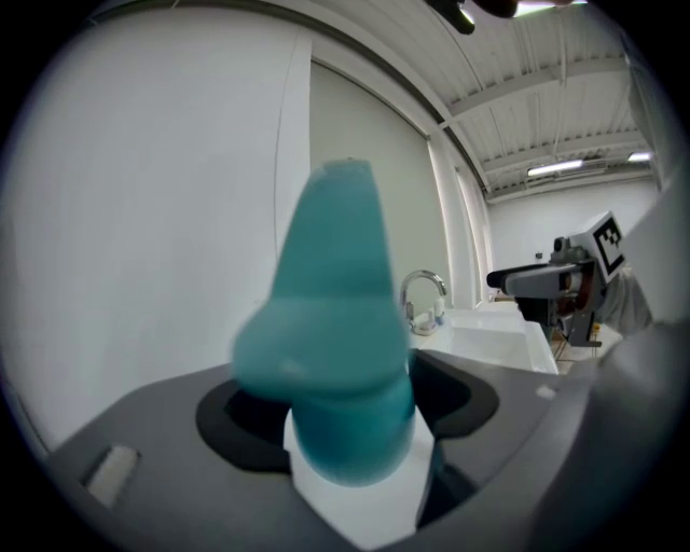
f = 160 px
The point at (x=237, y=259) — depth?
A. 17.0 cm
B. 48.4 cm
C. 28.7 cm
C
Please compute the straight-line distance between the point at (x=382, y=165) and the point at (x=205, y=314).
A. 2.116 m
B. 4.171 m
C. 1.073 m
C
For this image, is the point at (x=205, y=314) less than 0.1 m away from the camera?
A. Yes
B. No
B
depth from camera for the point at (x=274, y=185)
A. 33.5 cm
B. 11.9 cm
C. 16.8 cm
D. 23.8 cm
A
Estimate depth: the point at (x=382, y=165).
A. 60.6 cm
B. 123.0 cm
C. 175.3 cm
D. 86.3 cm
D
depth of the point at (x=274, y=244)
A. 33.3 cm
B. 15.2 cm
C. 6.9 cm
A
